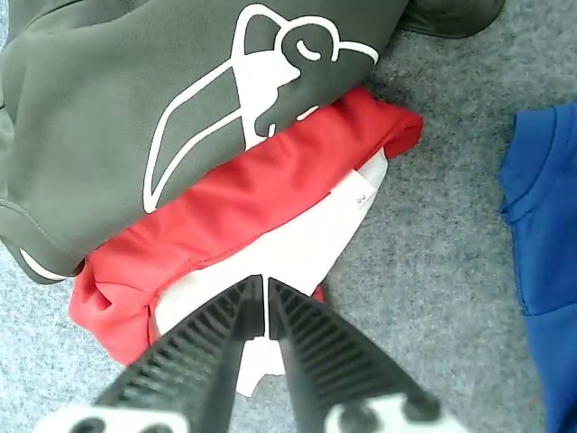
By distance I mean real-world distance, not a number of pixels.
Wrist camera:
The point at 270,239 and the point at 287,175 are 3.4 cm apart.
Of the two, the point at 513,136 and the point at 287,175, the one nearest the camera is the point at 287,175.
The point at 523,289 appears at a camera distance of 22.3 cm.
The vector from the point at 409,50 to the point at 488,95 has a length of 4.8 cm.
From where the picture was taken, the point at 421,44 is about 22.1 cm away.
